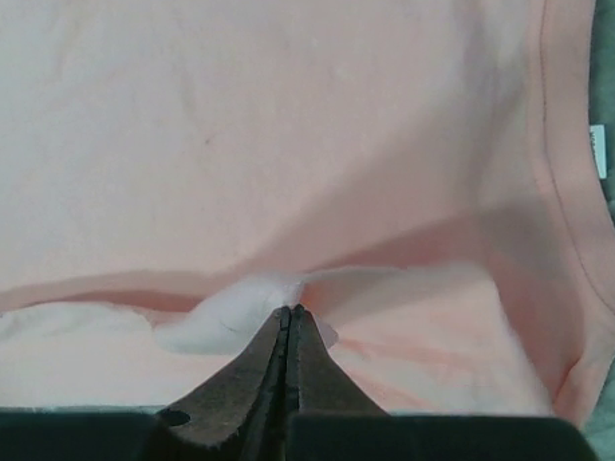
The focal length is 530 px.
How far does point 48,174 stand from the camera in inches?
16.40

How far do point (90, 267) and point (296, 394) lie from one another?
369 mm

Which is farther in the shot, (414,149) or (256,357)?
(414,149)

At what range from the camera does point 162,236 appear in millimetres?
374

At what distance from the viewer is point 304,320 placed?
0.131 meters

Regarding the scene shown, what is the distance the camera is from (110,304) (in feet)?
1.306

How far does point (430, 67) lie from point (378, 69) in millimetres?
28

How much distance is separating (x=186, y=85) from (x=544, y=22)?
21.1cm

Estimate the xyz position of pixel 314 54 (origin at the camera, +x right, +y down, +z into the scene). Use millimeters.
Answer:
(4, -99, 301)

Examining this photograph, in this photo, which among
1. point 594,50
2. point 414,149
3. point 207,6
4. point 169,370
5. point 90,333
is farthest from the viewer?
point 90,333

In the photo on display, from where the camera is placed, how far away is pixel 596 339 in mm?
257

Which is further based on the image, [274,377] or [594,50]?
[594,50]

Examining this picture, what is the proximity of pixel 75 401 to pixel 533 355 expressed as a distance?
365mm

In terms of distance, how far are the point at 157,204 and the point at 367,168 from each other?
0.158 meters

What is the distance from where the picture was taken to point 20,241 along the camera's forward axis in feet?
1.467

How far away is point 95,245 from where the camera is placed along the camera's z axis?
1.335ft

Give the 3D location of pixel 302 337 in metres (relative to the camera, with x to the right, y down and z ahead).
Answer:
(-0.001, 0.024, 0.118)

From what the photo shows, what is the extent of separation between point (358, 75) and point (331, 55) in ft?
0.065

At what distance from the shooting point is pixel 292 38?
0.305 m

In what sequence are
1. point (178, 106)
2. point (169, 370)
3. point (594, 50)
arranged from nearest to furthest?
point (594, 50)
point (178, 106)
point (169, 370)

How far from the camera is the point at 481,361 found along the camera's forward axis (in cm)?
27.9

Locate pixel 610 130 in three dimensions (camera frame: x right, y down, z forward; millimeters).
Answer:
(139, -46, 242)
